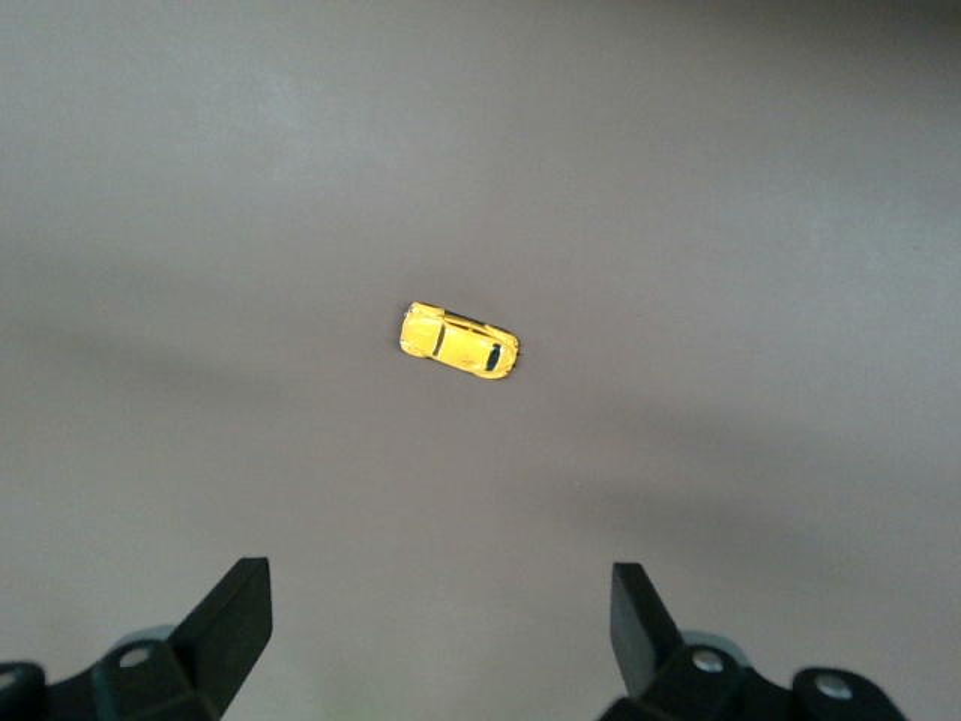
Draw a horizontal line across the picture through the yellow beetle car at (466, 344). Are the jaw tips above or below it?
Below.
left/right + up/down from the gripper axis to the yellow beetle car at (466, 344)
Left: 0.2 cm; up: 3.5 cm.
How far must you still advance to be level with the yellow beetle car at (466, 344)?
35.1 cm.
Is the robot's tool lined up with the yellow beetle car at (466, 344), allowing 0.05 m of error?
Yes.
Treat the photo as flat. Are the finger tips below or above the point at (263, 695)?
Above.
